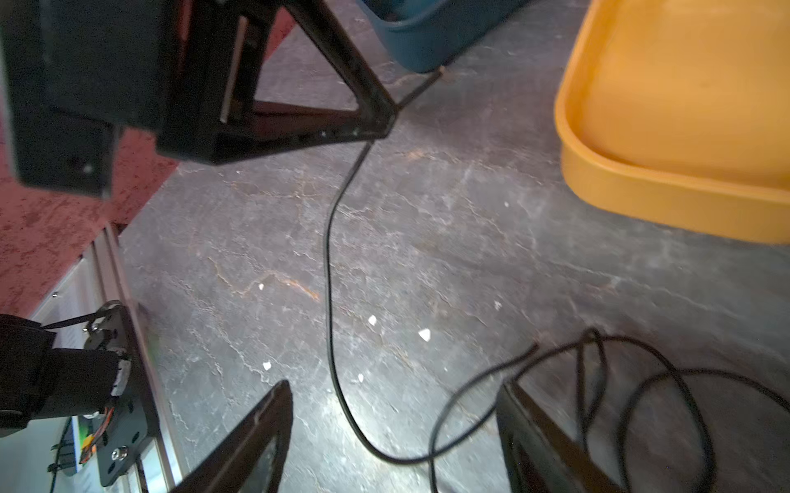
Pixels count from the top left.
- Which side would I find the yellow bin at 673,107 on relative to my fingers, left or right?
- right
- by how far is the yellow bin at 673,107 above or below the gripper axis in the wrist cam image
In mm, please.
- up 77 millimeters
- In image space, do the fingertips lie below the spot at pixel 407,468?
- no
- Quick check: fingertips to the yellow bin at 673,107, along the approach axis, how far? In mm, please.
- 163 millimeters
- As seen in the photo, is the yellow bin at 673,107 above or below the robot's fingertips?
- above
